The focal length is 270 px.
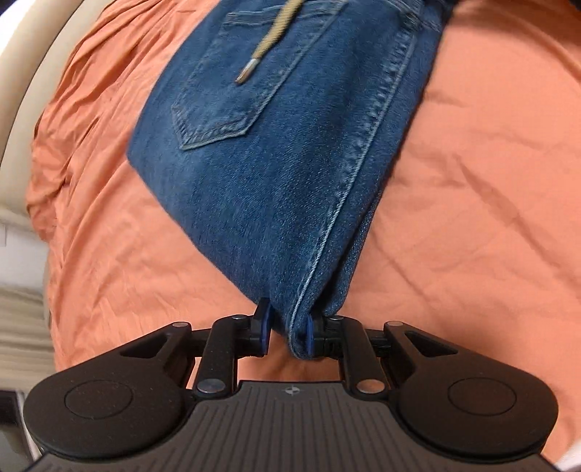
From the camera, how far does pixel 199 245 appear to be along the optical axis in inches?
7.00

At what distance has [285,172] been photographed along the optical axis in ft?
0.447

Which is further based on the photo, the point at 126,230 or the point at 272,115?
the point at 126,230

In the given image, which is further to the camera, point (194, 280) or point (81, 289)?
point (81, 289)

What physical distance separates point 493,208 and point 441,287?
0.047 metres

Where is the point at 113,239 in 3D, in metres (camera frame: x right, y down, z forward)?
(-0.217, -0.004, 0.279)

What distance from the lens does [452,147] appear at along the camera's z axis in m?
0.112

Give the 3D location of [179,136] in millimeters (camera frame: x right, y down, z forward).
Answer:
(-87, -84, 188)

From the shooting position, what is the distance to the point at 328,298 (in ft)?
0.436

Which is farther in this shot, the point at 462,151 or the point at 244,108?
the point at 244,108

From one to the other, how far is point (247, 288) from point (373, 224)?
0.259 ft

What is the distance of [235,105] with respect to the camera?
160 mm

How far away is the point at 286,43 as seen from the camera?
14.7 cm

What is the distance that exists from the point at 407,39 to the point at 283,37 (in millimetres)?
84

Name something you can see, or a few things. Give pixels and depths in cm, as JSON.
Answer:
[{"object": "back pocket", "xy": [232, 84], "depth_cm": 16.5}]

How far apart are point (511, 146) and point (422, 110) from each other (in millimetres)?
53

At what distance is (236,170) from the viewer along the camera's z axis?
15.3 cm

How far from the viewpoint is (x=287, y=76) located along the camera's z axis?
0.467 ft
